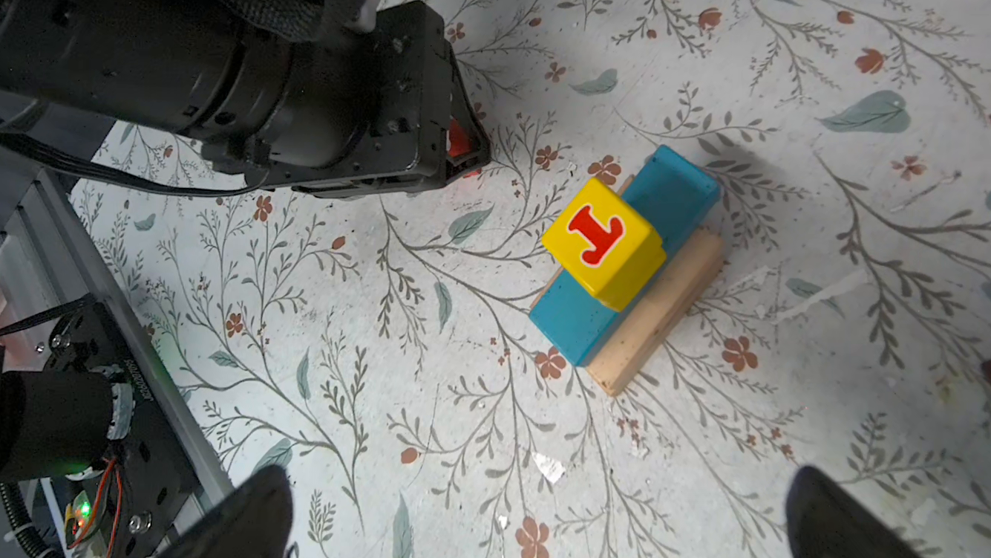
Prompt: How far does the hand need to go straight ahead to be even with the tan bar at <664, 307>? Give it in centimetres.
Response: approximately 10.5 cm

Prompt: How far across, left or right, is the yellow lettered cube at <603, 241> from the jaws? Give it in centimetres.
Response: right by 2.3 cm

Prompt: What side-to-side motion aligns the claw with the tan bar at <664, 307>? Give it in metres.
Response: right by 0.053 m

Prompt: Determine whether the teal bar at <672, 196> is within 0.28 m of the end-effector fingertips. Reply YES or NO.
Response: YES

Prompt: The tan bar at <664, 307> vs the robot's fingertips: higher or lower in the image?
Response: higher

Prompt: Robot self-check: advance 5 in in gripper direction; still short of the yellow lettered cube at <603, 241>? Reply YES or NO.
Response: NO

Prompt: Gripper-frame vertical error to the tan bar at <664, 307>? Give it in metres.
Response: down by 0.040 m

